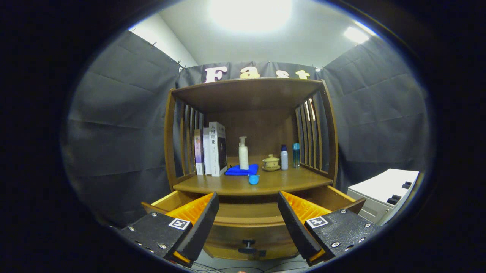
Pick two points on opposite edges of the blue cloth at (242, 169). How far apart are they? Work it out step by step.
Real size ≈ 14.8 cm
Edges: (226, 171), (258, 169)
Apparent size = √((258 - 226)² + (171 - 169)²) = 32 px
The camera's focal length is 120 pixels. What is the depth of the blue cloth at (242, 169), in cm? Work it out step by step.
Distance = focal length × real size / apparent size = 120 × 14.8 / 32 = 55.5 cm
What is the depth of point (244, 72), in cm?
109.7
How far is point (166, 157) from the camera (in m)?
0.344
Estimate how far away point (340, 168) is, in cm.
95.0
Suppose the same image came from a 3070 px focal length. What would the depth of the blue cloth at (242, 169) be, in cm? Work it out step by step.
Distance = focal length × real size / apparent size = 3070 × 14.8 / 32 = 1419.9 cm
